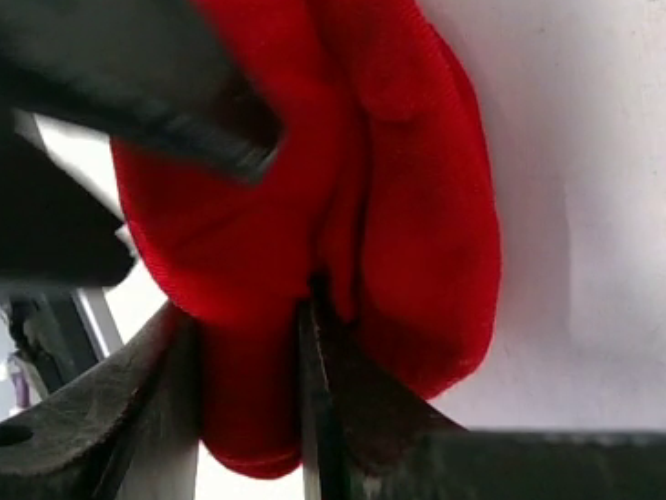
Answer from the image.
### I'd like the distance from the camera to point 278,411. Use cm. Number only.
13

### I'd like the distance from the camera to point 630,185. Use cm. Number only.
10

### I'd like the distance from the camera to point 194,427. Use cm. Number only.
12

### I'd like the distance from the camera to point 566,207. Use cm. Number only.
11

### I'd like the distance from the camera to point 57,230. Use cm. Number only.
10

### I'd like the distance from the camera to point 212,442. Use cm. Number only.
13

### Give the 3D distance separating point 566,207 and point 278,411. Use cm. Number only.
6

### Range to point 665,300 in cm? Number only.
11

